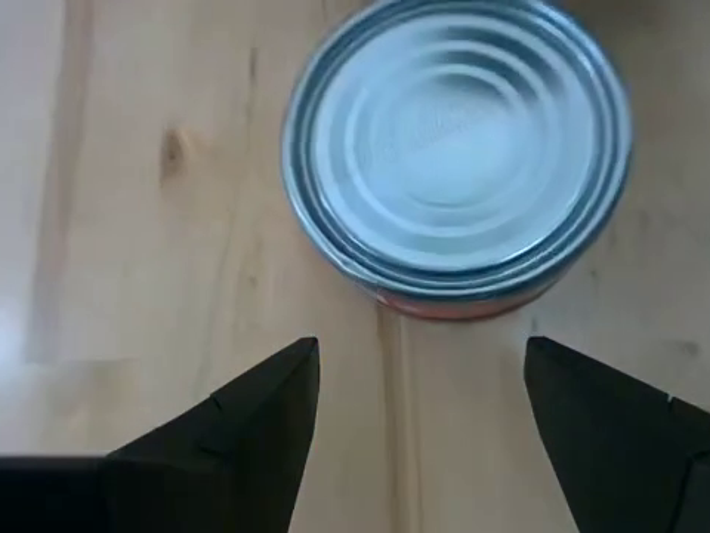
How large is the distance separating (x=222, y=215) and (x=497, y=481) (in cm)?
11.3

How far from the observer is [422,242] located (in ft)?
0.361

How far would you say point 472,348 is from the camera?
13.2 cm

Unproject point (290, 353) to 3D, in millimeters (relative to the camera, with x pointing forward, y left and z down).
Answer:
(96, 13, 17)

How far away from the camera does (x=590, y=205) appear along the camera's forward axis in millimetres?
104

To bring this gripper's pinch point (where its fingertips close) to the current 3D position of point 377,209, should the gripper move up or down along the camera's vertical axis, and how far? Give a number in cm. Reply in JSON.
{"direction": "up", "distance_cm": 3.3}

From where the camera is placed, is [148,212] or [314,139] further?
[148,212]

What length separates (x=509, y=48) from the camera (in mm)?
115

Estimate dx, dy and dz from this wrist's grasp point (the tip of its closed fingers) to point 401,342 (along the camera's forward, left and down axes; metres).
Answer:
(0.028, 0.003, 0.002)

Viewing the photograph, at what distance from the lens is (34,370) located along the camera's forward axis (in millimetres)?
157

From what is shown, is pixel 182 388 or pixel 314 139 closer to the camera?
pixel 314 139

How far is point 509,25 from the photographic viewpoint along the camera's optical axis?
0.116 meters

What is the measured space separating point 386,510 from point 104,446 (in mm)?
87

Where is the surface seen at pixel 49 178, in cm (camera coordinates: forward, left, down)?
(17.2, 10.6, -3.1)

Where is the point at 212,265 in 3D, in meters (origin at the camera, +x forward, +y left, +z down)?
(0.153, 0.045, 0.000)

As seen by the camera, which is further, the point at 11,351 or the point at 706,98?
the point at 11,351

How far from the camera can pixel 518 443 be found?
4.93 inches

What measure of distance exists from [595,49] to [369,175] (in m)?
0.061

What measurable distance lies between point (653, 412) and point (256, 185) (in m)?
0.126

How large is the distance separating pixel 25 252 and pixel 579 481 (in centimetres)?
17.9

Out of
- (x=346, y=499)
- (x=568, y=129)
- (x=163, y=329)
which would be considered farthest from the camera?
(x=163, y=329)

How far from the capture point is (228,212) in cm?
15.6

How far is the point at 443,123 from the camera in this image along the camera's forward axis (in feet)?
0.375

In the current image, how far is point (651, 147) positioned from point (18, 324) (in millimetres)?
206

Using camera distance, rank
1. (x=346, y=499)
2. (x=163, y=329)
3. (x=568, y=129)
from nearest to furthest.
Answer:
1. (x=568, y=129)
2. (x=346, y=499)
3. (x=163, y=329)

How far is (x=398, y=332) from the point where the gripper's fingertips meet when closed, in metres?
0.029

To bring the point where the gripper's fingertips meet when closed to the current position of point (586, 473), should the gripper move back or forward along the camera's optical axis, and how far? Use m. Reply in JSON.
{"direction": "back", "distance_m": 0.030}
